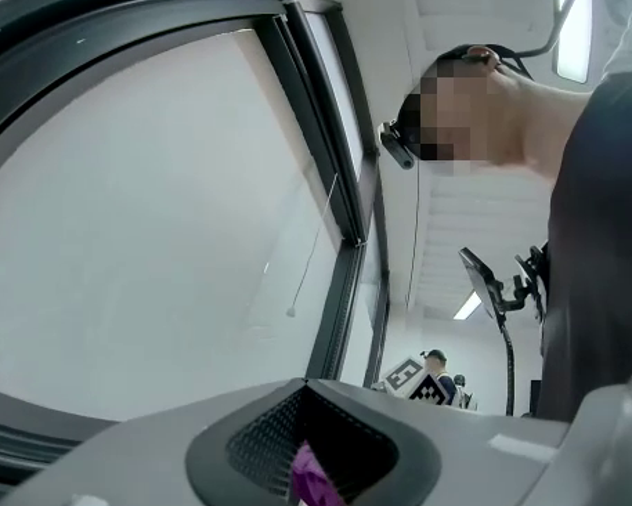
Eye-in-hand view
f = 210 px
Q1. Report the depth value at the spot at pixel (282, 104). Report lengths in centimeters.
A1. That's 48.8 centimeters.

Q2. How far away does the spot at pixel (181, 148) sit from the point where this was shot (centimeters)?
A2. That's 25.6 centimeters.

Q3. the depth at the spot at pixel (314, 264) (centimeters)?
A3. Close to 69.9 centimeters.

